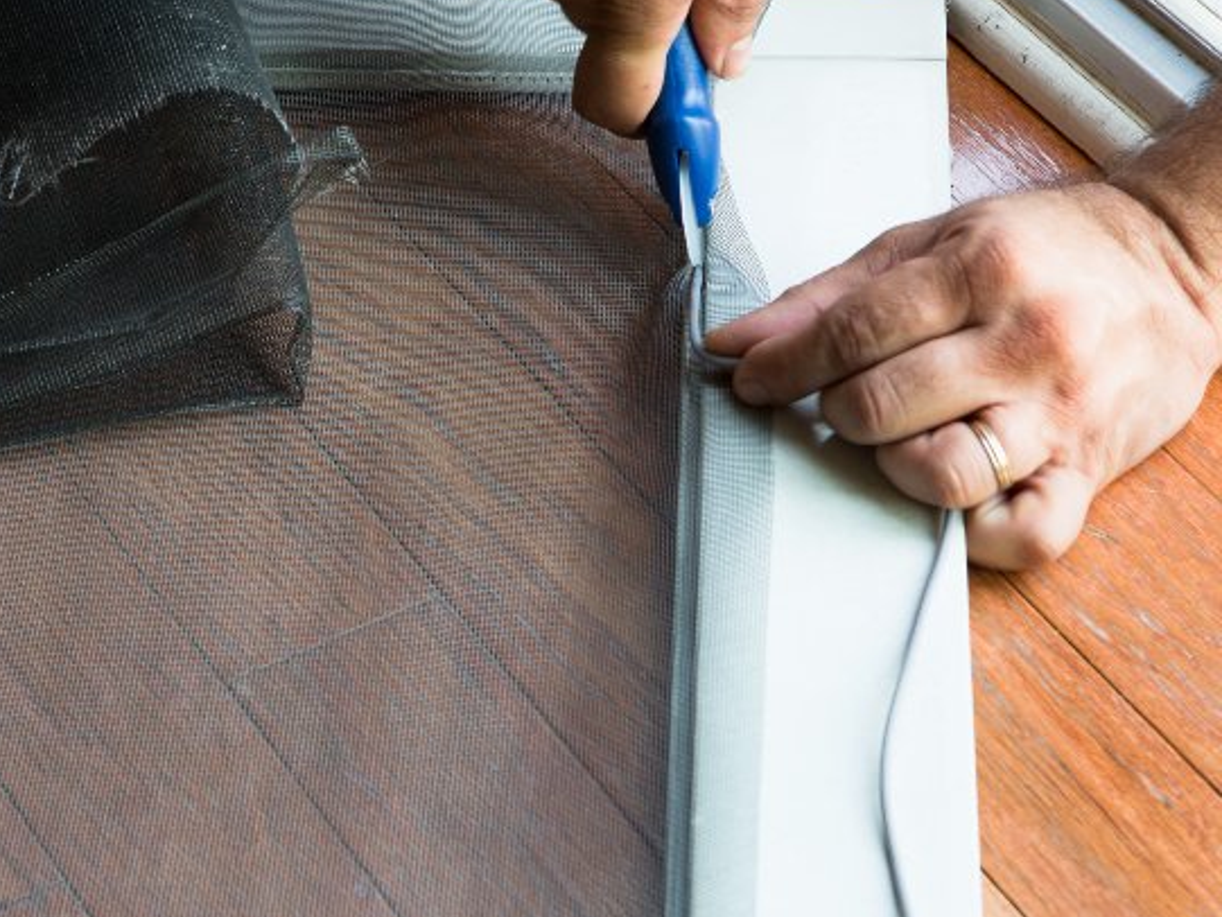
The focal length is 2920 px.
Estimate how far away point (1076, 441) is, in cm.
109.7
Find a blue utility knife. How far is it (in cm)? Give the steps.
Position in the image: (685, 143)
Endpoints: (683, 25), (694, 265)
Apparent size = sqrt((694 - 683)^2 + (265 - 25)^2) = 240 px
True size ≈ 9.5 cm
Distance = focal length * true size / apparent size = 2920 * 9.5 / 240 = 115.6 cm
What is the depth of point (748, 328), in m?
1.12
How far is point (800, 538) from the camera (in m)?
1.08
